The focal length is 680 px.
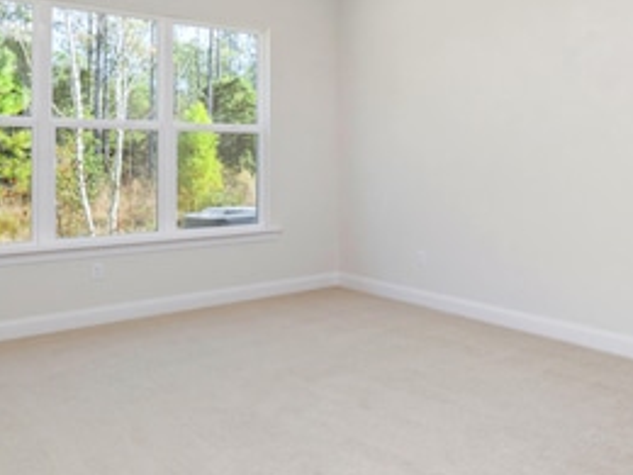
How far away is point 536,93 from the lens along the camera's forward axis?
14.0 ft

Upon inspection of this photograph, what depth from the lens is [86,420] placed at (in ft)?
10.7

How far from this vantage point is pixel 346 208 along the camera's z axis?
609 cm

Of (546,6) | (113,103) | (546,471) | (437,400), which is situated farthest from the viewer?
(113,103)

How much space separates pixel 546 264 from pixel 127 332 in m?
2.79

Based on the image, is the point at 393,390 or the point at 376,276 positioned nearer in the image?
the point at 393,390

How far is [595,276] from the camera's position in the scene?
400cm

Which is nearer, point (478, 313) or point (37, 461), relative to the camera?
point (37, 461)

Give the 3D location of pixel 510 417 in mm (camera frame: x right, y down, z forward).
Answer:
(889, 806, 3062)

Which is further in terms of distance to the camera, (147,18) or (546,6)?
(147,18)

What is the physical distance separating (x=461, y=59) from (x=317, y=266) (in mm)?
2272

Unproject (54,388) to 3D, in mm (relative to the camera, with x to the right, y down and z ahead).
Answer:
(-1278, 740, 3717)

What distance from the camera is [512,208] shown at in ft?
14.8

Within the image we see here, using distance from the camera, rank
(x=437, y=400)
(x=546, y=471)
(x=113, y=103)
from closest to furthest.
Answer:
1. (x=546, y=471)
2. (x=437, y=400)
3. (x=113, y=103)

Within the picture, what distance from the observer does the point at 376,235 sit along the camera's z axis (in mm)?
5780

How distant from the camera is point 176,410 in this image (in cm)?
334

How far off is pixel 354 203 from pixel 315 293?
2.78 feet

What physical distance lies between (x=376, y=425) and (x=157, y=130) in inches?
121

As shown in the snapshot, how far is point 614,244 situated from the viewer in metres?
3.87

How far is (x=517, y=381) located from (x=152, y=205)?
3.03 meters

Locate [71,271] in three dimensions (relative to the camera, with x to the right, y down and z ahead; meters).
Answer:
(-1.62, 0.21, 4.94)

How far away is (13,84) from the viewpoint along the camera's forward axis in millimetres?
4672

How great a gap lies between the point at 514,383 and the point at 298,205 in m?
2.90
